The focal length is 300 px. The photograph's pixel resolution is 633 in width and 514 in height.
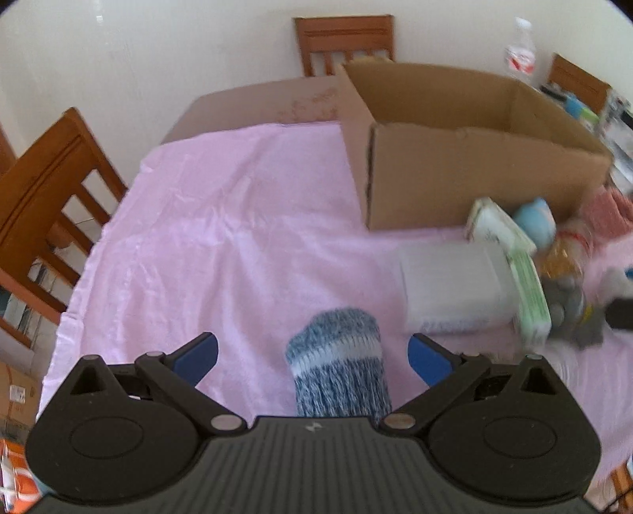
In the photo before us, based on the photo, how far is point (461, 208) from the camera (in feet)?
0.761

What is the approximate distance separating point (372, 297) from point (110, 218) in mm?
585

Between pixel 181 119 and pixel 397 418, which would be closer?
pixel 397 418

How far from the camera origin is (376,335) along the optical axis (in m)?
0.171

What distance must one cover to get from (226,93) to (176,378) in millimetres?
681

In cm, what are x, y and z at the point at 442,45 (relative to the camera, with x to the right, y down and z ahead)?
(53.5, -91.7, 88.3)

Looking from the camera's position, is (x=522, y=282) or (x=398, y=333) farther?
(x=398, y=333)

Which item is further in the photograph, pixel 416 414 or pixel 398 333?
pixel 398 333

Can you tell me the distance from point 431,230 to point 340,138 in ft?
0.644

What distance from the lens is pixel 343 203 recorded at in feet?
0.939

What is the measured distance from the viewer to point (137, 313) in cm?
22.2

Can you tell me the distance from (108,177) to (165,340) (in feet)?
1.718

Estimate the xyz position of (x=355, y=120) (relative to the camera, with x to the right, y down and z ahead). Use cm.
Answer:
(3.7, -12.7, 23.5)

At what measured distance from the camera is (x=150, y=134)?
112.1cm

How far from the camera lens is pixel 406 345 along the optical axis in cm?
19.2

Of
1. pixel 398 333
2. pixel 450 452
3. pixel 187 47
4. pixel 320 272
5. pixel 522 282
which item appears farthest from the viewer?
pixel 187 47

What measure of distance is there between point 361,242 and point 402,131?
10.4 cm

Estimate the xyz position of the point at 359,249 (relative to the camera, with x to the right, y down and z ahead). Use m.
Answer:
(0.039, -0.013, 0.248)

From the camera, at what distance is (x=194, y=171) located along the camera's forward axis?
1.151ft

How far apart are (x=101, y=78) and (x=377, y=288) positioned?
1.423 meters

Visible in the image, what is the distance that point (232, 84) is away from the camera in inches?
39.60

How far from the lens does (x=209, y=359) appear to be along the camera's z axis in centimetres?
12.3

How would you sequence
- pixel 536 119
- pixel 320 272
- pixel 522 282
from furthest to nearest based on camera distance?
1. pixel 536 119
2. pixel 320 272
3. pixel 522 282
